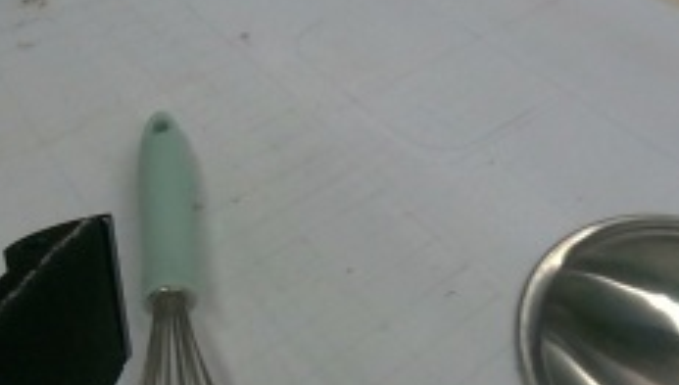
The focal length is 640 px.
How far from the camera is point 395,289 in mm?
269

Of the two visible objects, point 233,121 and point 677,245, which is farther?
point 233,121

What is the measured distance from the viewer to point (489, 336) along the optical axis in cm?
25.2

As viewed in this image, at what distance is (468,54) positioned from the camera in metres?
0.385

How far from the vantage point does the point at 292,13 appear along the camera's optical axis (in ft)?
1.388

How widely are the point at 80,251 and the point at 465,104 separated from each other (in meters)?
0.295

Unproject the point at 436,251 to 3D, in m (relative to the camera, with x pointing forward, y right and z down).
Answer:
(0.282, 0.043, 0.026)

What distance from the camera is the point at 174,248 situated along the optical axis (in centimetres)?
26.6

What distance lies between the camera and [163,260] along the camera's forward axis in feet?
0.850

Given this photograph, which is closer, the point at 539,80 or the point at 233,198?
the point at 233,198

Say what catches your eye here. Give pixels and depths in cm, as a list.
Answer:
- whisk (171, 218): 27.8 cm

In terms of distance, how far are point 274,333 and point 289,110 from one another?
0.140 meters

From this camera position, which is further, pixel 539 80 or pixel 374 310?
pixel 539 80

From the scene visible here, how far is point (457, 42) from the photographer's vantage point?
15.56 inches

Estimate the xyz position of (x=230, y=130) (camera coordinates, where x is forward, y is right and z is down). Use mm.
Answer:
(342, -57, -33)

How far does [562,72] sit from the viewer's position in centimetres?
37.2

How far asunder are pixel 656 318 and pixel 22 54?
378mm

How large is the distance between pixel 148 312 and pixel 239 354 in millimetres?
42
